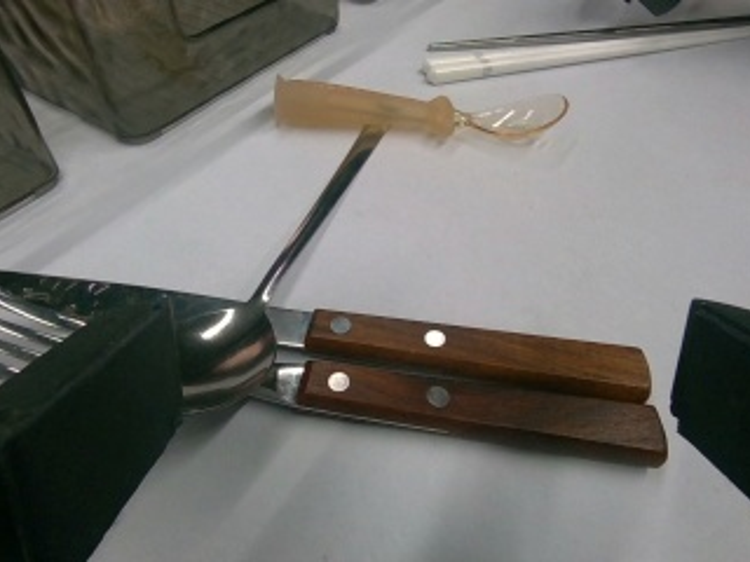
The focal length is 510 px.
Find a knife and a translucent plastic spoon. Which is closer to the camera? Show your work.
Knife: at (577, 368), depth ≈ 14.1 cm
Translucent plastic spoon: at (315, 104), depth ≈ 22.1 cm
Comparison: 14.1 < 22.1
Answer: knife
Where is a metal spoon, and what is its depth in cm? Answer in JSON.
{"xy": [226, 336], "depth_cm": 12.9}
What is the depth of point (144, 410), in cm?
7.3
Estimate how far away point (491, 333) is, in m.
0.15
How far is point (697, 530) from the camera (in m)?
0.13
